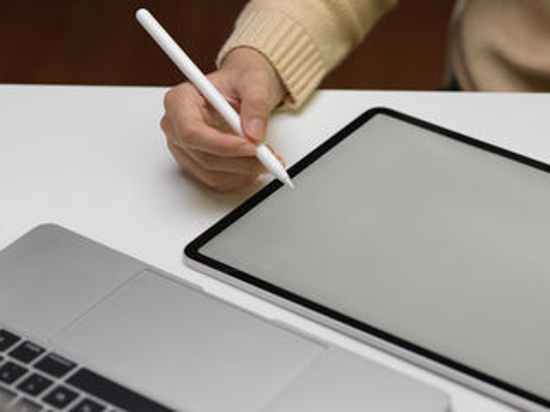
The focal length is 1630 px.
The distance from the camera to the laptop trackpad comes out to 0.90 m.
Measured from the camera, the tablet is 0.96 m away.
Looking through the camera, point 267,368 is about 0.89 m away.
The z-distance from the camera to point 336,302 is 0.94 m.
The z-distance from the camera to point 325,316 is 0.93 m.
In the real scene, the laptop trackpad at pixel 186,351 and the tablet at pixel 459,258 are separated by 0.17 m, point to point.
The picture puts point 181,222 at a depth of 1.01 m.
